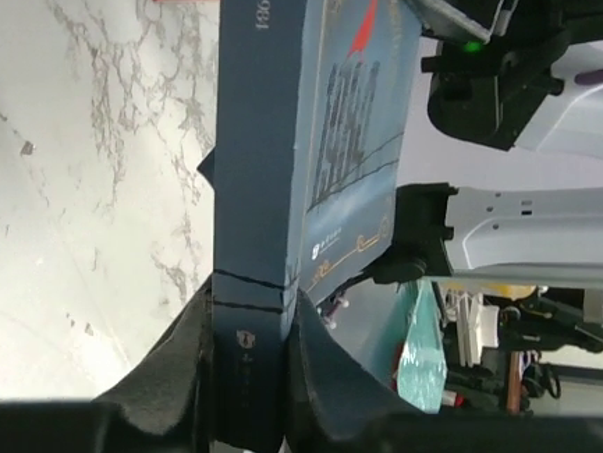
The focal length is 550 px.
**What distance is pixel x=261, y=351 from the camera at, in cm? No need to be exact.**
11

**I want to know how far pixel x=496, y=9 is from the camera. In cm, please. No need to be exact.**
21

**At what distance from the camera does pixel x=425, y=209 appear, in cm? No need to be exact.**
51

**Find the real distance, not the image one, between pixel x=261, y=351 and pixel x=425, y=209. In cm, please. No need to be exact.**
42

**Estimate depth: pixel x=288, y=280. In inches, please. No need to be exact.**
4

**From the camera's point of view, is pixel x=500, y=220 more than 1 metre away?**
no

